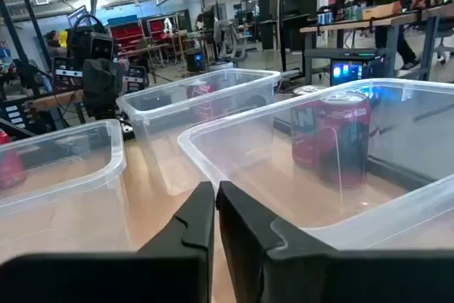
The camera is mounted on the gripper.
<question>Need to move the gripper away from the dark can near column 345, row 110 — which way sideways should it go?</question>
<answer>left</answer>
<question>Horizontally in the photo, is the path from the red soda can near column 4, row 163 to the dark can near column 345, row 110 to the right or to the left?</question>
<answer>right</answer>
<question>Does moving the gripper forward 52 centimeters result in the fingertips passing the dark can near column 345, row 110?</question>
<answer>Yes.</answer>
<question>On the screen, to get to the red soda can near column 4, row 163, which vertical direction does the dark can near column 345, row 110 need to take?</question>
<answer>down</answer>
